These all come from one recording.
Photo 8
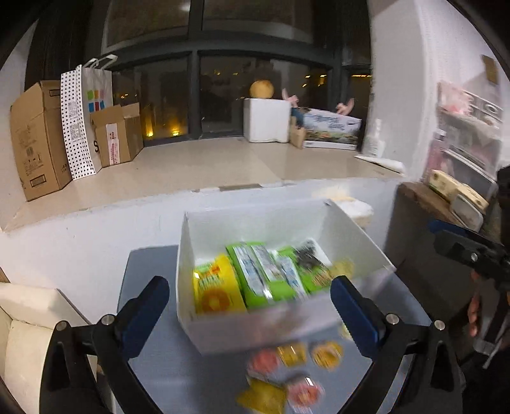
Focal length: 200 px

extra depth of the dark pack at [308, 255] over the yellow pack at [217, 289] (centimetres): 9.0
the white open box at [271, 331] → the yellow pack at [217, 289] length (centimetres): 10.8
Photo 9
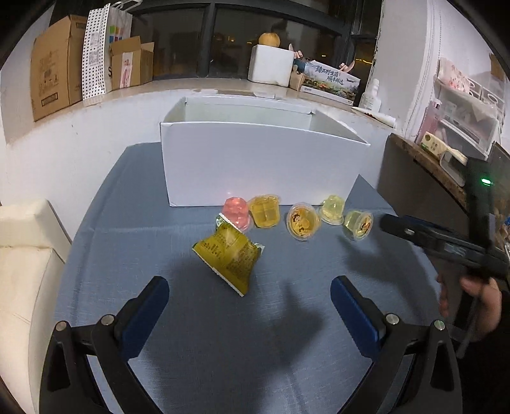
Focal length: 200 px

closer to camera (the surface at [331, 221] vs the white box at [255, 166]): white box at [255, 166]
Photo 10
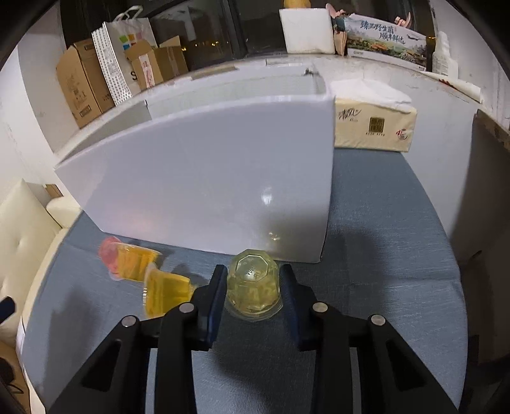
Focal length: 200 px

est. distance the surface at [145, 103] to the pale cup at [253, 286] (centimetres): 34.7
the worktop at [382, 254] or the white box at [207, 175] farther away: worktop
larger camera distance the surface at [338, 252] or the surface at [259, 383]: surface at [338, 252]
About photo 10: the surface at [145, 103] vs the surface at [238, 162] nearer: surface at [238, 162]
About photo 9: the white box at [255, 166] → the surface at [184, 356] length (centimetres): 21.9
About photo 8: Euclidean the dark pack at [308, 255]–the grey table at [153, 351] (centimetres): 33.3
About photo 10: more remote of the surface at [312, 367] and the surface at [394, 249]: surface at [394, 249]
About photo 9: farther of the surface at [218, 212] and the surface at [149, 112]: surface at [149, 112]
